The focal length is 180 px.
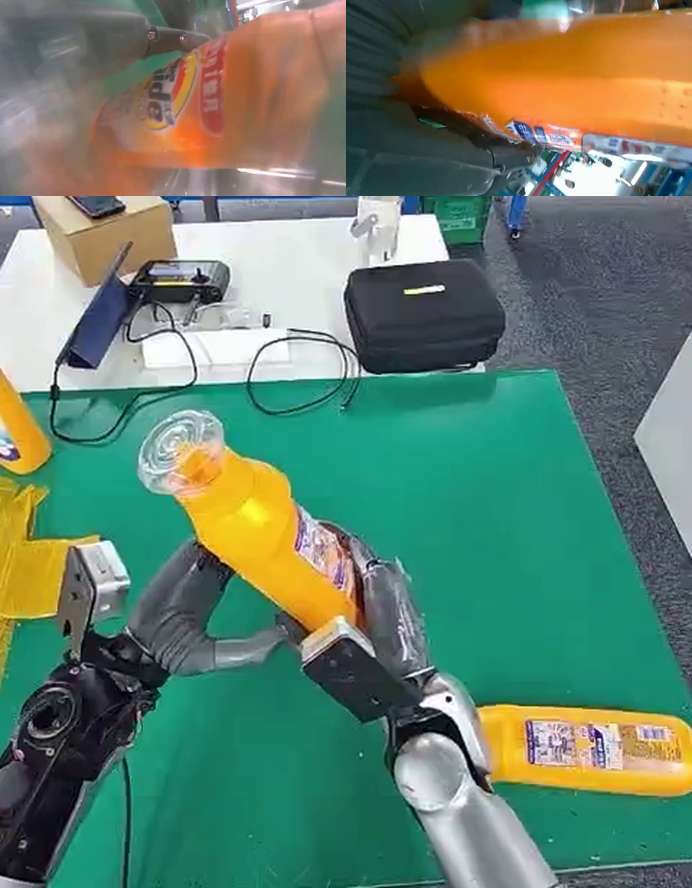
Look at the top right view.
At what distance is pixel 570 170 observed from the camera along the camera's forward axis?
424.5 centimetres

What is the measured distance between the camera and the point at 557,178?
4346mm

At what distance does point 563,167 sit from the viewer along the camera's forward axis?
423.0cm
